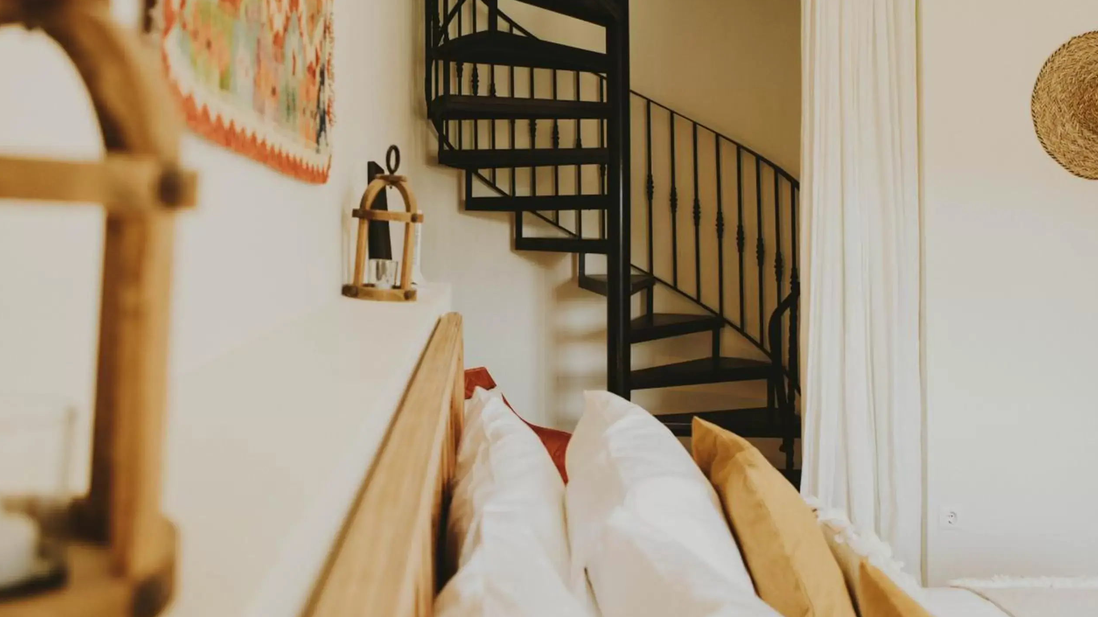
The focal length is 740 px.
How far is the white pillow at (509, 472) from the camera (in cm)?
124.3
